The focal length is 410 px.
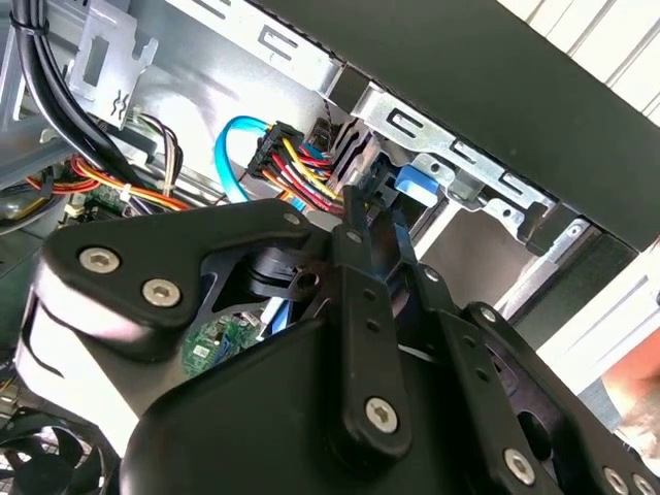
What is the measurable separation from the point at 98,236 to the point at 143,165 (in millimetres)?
258

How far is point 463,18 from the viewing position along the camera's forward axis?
0.116 m

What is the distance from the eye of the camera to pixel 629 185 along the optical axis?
140 millimetres

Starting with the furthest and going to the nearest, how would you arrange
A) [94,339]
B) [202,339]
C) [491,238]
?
[202,339], [491,238], [94,339]

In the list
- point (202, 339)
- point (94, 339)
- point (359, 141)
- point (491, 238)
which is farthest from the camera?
point (202, 339)

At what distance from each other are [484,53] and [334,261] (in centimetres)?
7.8

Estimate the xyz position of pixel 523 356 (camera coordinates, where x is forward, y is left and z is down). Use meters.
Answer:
(0.107, -0.051, 0.029)

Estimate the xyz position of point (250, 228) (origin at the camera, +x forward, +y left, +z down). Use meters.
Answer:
(0.099, 0.019, -0.004)

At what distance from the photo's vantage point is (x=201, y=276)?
0.285 ft

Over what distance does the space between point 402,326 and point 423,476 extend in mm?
51

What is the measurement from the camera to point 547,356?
1.336ft

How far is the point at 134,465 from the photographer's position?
5.2 centimetres

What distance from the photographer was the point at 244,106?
0.964 ft

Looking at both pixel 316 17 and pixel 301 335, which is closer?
pixel 301 335

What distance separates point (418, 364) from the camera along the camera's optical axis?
0.298ft

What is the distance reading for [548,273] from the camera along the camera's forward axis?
16.2 centimetres

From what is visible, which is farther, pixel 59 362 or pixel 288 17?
pixel 288 17

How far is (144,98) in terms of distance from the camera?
292mm

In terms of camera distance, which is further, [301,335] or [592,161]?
[592,161]

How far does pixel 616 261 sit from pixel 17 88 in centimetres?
26.8

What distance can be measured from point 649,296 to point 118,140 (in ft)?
1.569

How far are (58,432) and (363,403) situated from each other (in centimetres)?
39.3

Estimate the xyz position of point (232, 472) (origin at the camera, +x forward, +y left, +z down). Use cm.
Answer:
(5.5, 1.3, 3.1)
